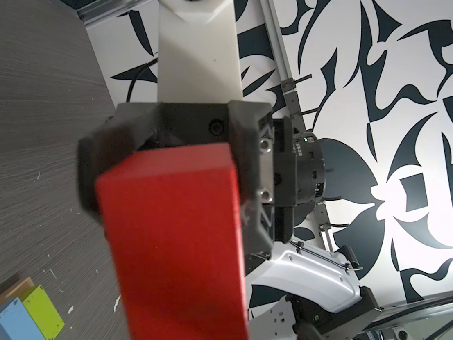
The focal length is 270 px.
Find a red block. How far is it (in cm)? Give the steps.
Pixel: (167, 197)
Endpoints: (119, 284), (243, 267)
Size in the image = sqrt((243 - 119)**2 + (284 - 267)**2) = 125 px
Physical size ~ 2.8 cm
Depth = focal length * physical size / size in the image = 270 * 2.8 / 125 = 6.0 cm
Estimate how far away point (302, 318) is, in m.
0.334
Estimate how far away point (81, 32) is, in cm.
65.6
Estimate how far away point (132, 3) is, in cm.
70.7
